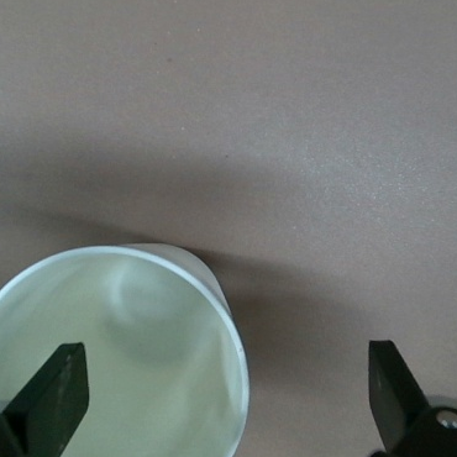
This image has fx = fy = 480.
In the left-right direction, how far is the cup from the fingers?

left 0.037 meters

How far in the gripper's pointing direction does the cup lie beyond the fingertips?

0.042 meters

